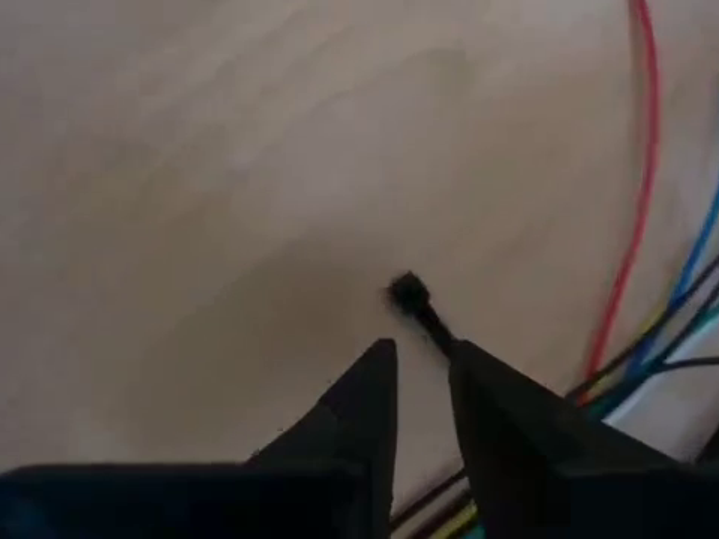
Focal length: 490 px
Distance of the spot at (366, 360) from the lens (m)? approximately 0.091m
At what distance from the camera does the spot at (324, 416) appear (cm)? approximately 6.8cm
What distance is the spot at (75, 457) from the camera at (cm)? approximately 9.7cm
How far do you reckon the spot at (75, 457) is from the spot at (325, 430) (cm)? approximately 6.2cm
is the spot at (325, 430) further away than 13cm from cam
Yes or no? no
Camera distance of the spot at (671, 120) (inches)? approximately 5.9in
